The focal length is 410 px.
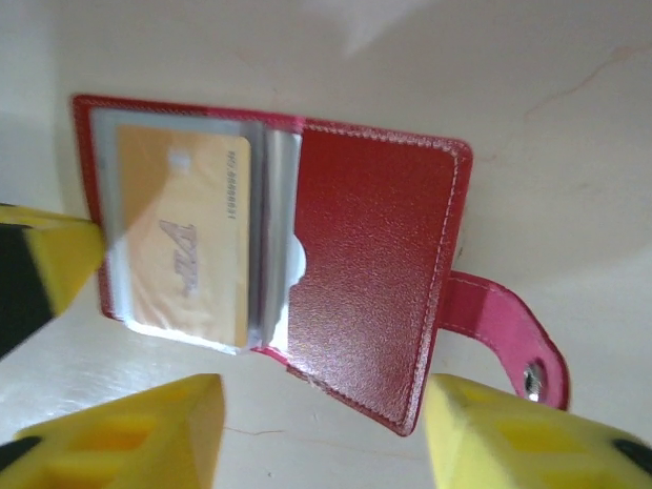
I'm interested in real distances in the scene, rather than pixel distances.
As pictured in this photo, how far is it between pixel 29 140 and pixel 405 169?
0.535ft

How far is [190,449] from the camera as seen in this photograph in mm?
72

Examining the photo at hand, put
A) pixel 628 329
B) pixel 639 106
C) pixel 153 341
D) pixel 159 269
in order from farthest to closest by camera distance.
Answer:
pixel 153 341
pixel 159 269
pixel 628 329
pixel 639 106

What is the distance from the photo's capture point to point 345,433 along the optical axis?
0.625 feet

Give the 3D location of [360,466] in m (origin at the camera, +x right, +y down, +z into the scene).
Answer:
(0.016, 0.106, 0.195)

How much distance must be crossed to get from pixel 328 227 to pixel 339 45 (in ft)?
0.201

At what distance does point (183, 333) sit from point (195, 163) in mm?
75

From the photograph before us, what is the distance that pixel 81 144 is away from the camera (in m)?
0.169

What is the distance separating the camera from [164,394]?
7.9 cm

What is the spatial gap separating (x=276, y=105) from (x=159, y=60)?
0.048 metres

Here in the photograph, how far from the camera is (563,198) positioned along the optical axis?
0.449 feet

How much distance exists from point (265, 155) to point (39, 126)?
0.107 m

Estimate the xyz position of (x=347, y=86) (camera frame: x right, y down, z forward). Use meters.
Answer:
(0.007, -0.054, 0.141)

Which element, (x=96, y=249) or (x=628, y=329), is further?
(x=96, y=249)

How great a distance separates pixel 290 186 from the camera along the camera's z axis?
0.150 m

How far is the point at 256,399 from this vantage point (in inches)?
7.73

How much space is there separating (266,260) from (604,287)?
0.121 metres

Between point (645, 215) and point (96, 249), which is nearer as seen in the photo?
point (645, 215)

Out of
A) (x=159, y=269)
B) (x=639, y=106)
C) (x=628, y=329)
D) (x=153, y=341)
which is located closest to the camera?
(x=639, y=106)

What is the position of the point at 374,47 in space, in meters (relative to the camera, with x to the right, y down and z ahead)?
(0.016, -0.064, 0.135)

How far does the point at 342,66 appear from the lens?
0.139 m

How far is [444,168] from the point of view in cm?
13.2

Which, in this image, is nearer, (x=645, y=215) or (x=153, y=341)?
(x=645, y=215)
